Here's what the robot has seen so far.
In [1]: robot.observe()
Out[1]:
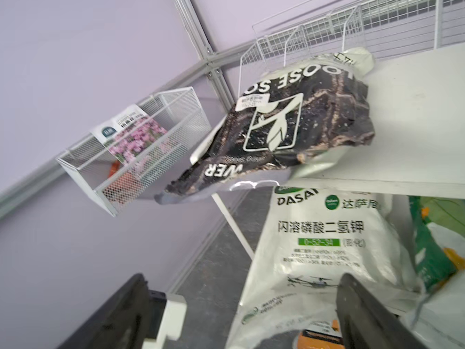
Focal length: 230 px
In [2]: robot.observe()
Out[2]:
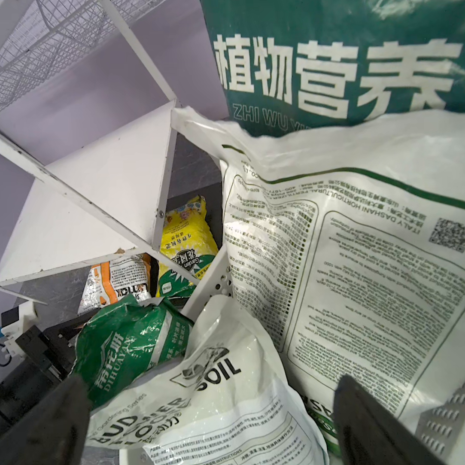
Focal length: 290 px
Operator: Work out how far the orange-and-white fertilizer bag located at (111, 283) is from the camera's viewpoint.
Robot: That's 0.419 m.
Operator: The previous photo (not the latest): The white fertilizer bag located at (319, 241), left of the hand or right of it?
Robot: Confirmed: right.
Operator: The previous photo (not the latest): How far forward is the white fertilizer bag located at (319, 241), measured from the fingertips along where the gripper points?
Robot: About 0.148 m.
